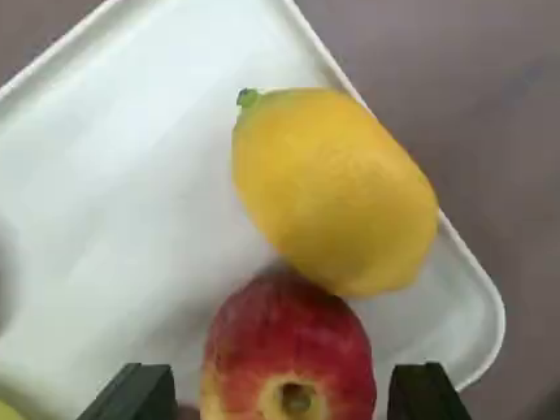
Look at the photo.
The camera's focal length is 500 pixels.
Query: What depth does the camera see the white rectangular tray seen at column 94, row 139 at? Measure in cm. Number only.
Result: 21.9
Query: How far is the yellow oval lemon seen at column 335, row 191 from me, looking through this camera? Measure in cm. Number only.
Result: 16.0
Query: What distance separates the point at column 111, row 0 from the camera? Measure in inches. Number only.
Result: 7.9
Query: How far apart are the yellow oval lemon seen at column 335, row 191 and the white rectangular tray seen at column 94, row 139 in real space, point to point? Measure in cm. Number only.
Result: 11.6
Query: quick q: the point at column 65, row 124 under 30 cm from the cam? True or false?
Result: true
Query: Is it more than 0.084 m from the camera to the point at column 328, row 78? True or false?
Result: true
